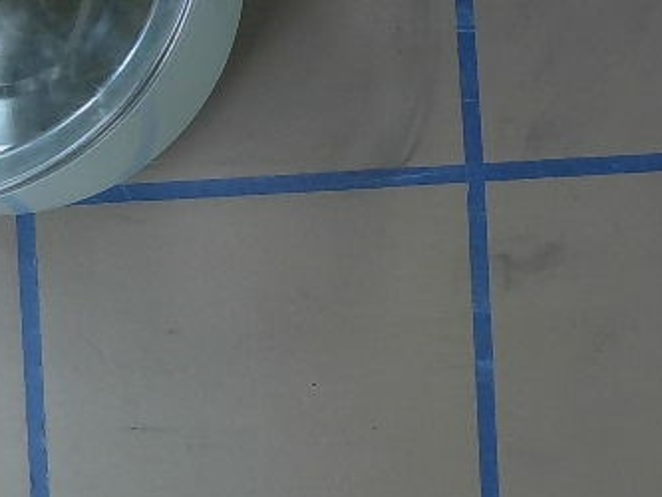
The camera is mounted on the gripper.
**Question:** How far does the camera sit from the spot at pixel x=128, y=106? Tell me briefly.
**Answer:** Roughly 35.6 centimetres.

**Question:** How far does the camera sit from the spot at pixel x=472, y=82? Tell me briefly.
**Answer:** Roughly 48.7 centimetres.

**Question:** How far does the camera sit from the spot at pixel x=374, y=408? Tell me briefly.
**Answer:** Roughly 50.2 centimetres.

